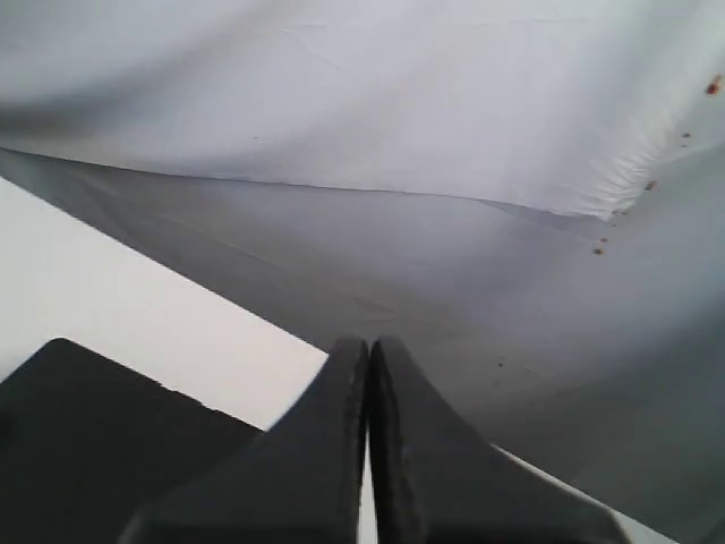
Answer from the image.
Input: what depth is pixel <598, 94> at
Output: 70.7 cm.
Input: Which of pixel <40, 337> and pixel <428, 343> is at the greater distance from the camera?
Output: Pixel <428, 343>.
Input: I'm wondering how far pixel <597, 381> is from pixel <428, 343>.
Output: 28.6 cm.
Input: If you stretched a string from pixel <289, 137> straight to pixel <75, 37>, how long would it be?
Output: 38.1 cm.
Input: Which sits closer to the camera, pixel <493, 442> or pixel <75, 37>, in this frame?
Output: Pixel <75, 37>.
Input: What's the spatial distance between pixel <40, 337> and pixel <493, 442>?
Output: 82.2 cm.
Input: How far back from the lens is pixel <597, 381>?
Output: 94.1 cm.
